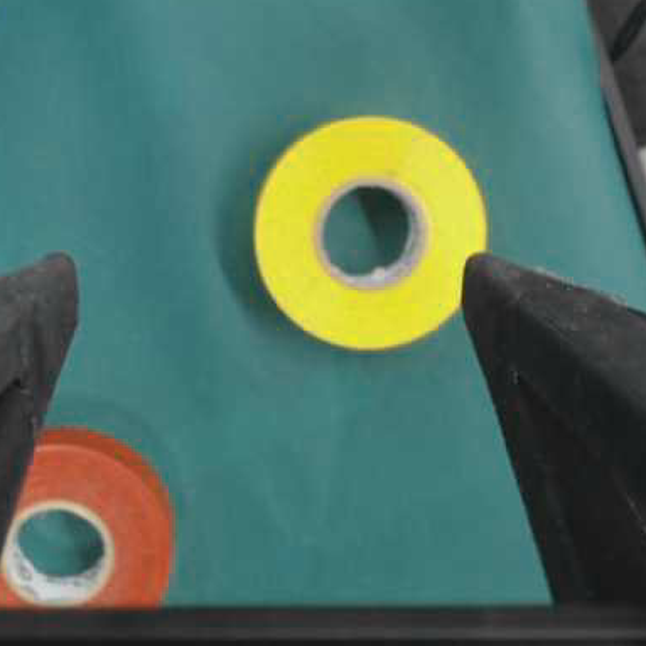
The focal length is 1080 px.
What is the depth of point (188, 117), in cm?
35.6
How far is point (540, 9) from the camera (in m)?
0.36
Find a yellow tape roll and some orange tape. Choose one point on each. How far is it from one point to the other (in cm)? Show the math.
Yellow tape roll: pixel (390, 307), depth: about 34.8 cm
Orange tape: pixel (91, 476), depth: about 34.9 cm
Offset across the image: about 11.1 cm
Depth offset = 34.9 - 34.8 = 0.1 cm
Straight-line distance = sqrt(offset across the image^2 + depth offset^2) = sqrt(11.1^2 + 0.1^2) = 11.1 cm
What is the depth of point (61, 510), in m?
0.36
